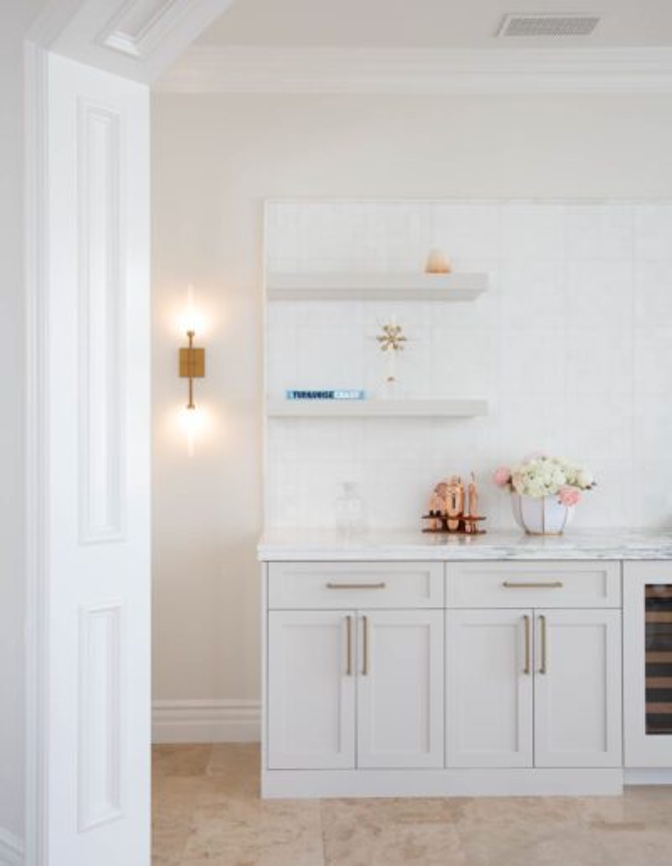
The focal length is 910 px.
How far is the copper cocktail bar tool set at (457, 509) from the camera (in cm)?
384.2
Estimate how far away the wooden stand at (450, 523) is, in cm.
381.2
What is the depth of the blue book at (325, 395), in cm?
382.4
